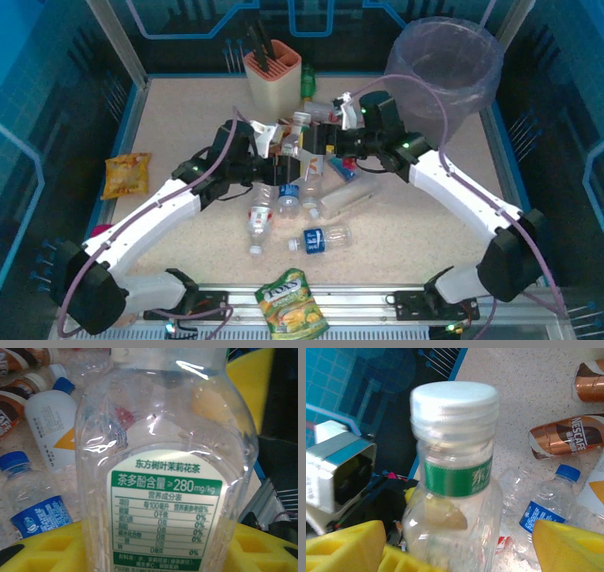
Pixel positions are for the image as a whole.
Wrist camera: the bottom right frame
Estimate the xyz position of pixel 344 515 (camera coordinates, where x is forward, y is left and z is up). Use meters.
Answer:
(0.148, 0.091, -0.044)

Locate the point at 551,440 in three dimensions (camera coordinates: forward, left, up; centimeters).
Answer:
(26.9, -14.2, 3.2)

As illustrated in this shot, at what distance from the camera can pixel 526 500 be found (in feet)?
1.099

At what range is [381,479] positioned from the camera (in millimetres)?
190

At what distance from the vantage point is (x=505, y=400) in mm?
441

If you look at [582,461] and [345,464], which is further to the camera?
[582,461]

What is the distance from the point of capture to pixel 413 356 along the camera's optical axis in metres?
0.612

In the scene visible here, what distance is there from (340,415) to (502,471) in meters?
0.509

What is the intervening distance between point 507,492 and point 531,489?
0.166 feet

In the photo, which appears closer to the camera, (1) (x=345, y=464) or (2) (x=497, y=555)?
(1) (x=345, y=464)

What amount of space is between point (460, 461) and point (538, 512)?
223 millimetres

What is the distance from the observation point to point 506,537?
0.345 metres

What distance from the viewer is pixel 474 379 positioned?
21.98 inches

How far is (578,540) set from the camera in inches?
2.73

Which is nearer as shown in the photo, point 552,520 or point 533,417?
point 552,520

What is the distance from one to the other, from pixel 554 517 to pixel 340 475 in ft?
0.847

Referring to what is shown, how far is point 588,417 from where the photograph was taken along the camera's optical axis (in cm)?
24.8
